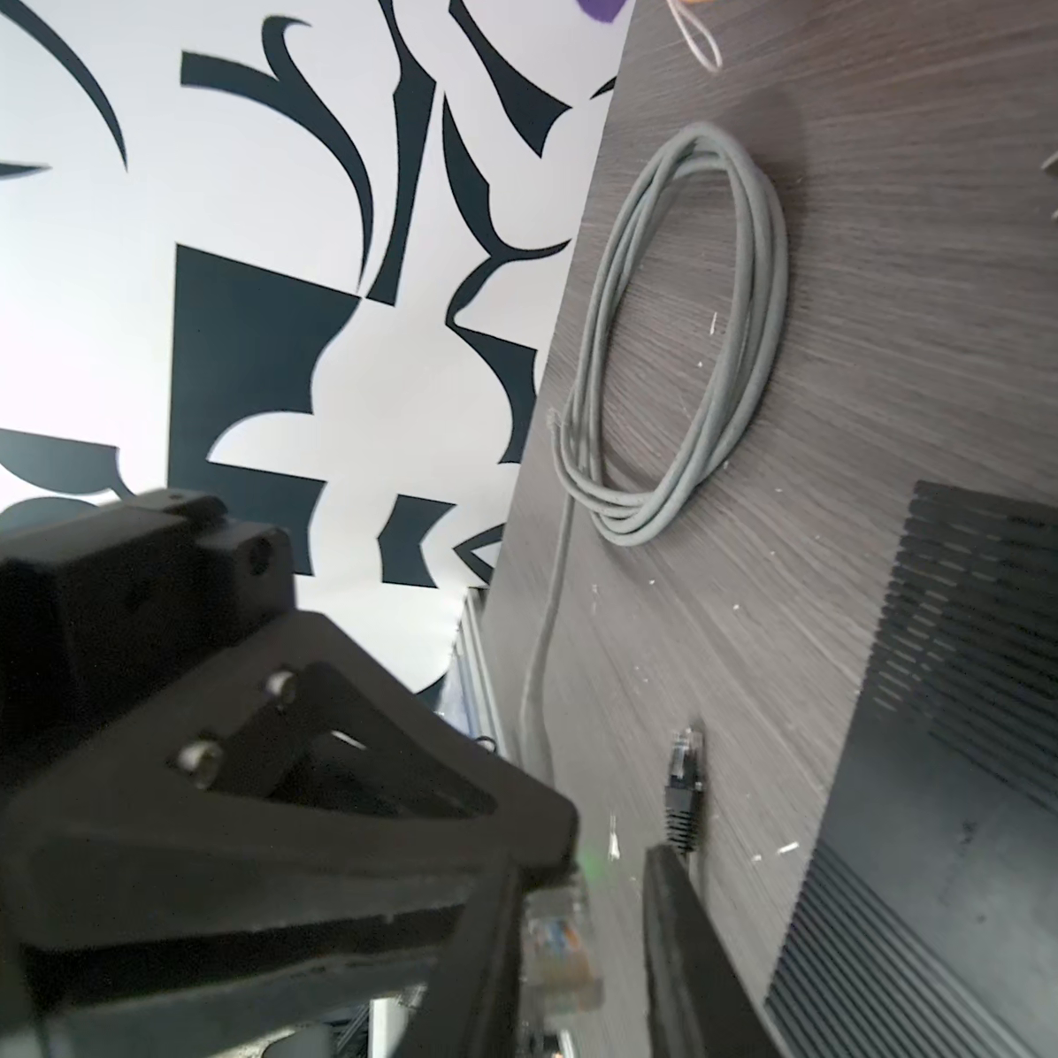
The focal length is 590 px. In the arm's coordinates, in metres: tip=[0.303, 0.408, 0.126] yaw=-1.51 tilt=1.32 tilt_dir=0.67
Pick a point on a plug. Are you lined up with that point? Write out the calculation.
Plug: at (560, 944)
Spot straight below the gripper: (937, 860)
Offset right in the picture ≈ -0.004 m
Offset up in the picture ≈ -0.009 m
Picture right, in the arm's axes = (cos(yaw), sin(yaw)) = (cos(-1.51), sin(-1.51)) = (0.061, -0.998)
Picture up, in the arm's axes = (-sin(yaw), cos(yaw)) = (0.998, 0.061)
Move = offset right · picture right + offset up · picture up = -0.004 · (0.061, -0.998) + (-0.009) · (0.998, 0.061) = (-0.009, 0.003) m
Target = tip + move = (0.303, 0.408) + (-0.009, 0.003) = (0.294, 0.411) m
Distance to move = √((-0.009)² + 0.003²) = 0.009 m
Lined up (within 0.02 m)? 0.009 < 0.02, so yes
